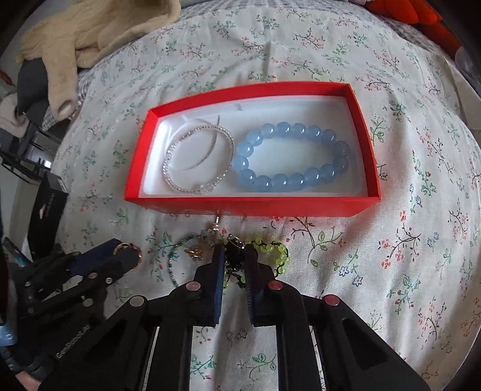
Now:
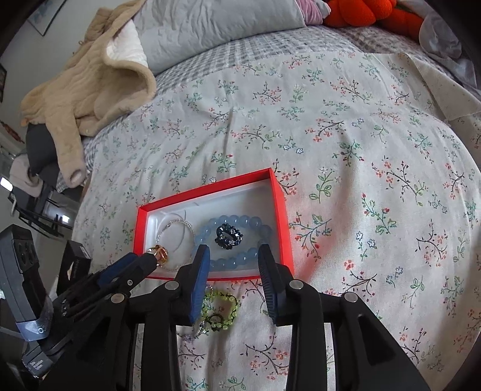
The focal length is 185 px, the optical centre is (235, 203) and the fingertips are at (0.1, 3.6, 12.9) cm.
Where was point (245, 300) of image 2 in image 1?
[289, 244]
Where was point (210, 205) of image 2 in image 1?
[260, 112]
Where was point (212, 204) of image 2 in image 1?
[263, 110]
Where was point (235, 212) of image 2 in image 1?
[301, 122]
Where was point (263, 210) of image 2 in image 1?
[336, 127]
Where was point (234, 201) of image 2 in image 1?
[297, 111]
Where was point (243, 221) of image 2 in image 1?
[313, 133]
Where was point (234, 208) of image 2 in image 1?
[298, 119]
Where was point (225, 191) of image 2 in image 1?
[285, 97]
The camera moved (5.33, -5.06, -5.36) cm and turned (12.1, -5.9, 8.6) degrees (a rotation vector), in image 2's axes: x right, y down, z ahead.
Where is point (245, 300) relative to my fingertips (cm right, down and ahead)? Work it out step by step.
Same point in image 1: (289, 244)
Lens distortion: large, but it mostly cancels out here
With the camera's turn undone = (289, 244) rotated by (-12.1, 5.9, -8.6) degrees = (324, 279)
Disparity in x = 324 - 245 = 79 px
Pixels from centre = 324 - 235 = 89 px
Depth = (focal length · move right - pixels from centre · move ahead) / disparity = (185 · 5.33 - 89 · (-5.36)) / 79 = (986.05 - (-477.04)) / 79 = 1463.09 / 79 = 18.5 cm
Right of the camera ≈ 1.1 cm
Down from the camera ≈ 10.8 cm
Offset = (right, down, depth) - fingertips = (1.1, 10.8, 18.5) - (0.1, 3.6, 12.9) = (1.0, 7.2, 5.6) cm
Is that point where the fingertips would close? no
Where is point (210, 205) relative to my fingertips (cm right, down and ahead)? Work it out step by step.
Same point in image 1: (260, 112)
Lens distortion: small
With the camera's turn undone = (260, 112) rotated by (-12.1, 5.9, -8.6) degrees = (267, 152)
Disparity in x = 267 - 210 = 57 px
Pixels from centre = 267 - 235 = 32 px
Depth = (focal length · move right - pixels from centre · move ahead) / disparity = (185 · 5.33 - 32 · (-5.36)) / 57 = (986.05 - (-171.52)) / 57 = 1157.57 / 57 = 20.3 cm
Right of the camera = (x - centre x) · depth / focal length = (210 - 235) · 20.3 / 185 = -2.7 cm
Down from the camera = (y - centre y) · depth / focal length = (205 - 203) · 20.3 / 185 = 0.2 cm
Offset = (right, down, depth) - fingertips = (-2.7, 0.2, 20.3) - (0.1, 3.6, 12.9) = (-2.8, -3.4, 7.4) cm
Is that point where the fingertips would close? no
